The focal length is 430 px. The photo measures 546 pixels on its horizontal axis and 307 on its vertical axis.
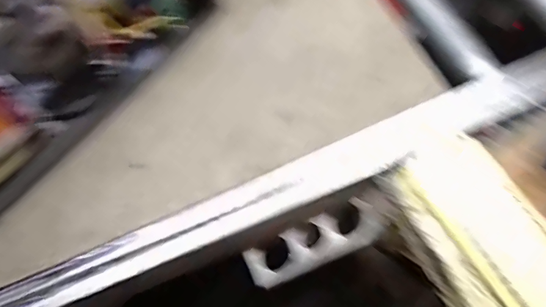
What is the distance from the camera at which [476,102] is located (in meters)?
0.48

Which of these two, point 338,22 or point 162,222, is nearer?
point 162,222

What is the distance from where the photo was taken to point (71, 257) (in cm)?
44.5

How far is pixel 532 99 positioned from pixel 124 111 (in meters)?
0.47

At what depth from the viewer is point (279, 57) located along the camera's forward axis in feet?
1.73

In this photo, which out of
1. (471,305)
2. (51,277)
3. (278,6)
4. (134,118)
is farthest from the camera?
(278,6)

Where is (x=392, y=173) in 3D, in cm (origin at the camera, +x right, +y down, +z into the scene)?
(12.3, 2.1, 44.1)

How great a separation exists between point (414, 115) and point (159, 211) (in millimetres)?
301

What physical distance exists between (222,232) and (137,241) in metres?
0.09

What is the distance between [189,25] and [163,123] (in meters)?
0.14

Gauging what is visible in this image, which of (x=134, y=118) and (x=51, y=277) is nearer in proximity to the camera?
(x=51, y=277)

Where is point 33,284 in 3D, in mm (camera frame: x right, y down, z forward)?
(-240, 132, 431)

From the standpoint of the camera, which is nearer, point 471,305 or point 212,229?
point 471,305

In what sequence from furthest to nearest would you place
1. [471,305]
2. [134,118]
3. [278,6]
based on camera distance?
[278,6]
[134,118]
[471,305]

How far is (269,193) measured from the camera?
45.3cm

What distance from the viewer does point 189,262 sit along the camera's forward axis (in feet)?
1.51

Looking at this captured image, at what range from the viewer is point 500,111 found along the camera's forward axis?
1.562ft

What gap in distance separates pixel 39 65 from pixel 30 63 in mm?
10

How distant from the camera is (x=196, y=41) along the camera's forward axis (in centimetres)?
53.0

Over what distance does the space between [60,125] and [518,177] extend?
0.50m

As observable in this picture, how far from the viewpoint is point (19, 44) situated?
418mm

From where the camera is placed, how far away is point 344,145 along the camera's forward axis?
1.565 feet

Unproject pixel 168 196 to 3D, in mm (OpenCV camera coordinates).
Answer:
(-112, 46, 461)
